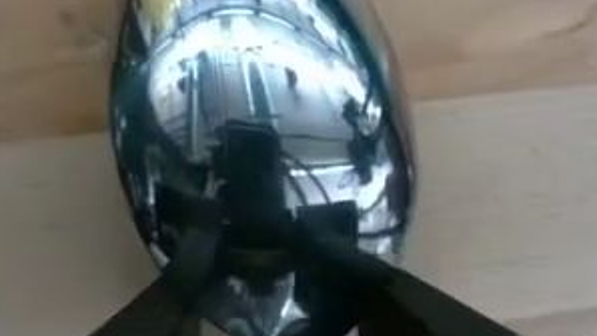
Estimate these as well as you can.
**Question:** Pixel (85,35) is how far from the camera (m)? Just the number.
**Answer:** 0.091

**Question:** Pixel (141,165) is how far from the camera (m)? Just the number.
**Answer:** 0.086

**Question:** Distance of the spoon at (257,215) from camera < 0.15 metres?
**Answer:** Yes.

**Question:** is the camera less than 0.05 metres away from pixel (193,73)
**Answer:** No.

